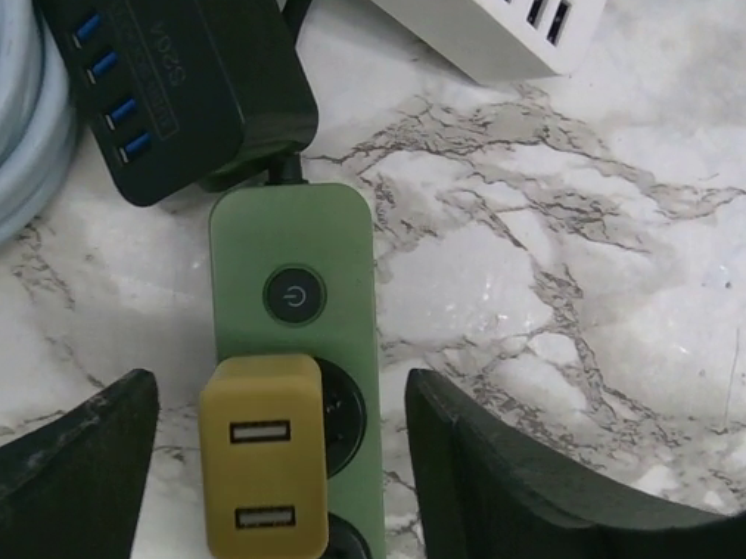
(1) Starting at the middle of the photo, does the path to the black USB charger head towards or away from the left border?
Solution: towards
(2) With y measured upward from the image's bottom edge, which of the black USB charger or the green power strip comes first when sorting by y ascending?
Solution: the green power strip
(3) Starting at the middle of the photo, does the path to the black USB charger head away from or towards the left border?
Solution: towards
